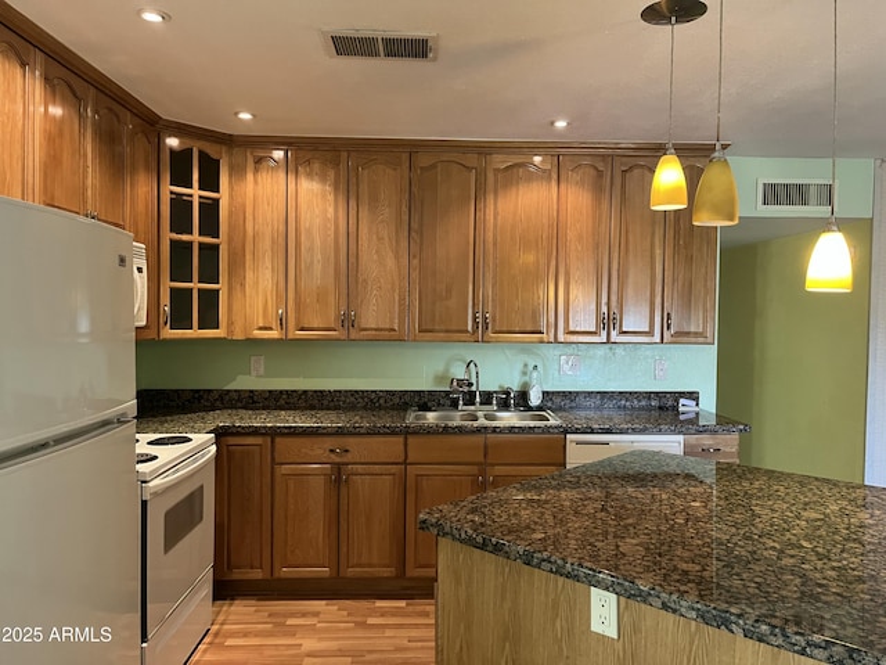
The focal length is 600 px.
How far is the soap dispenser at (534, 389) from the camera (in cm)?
352.9
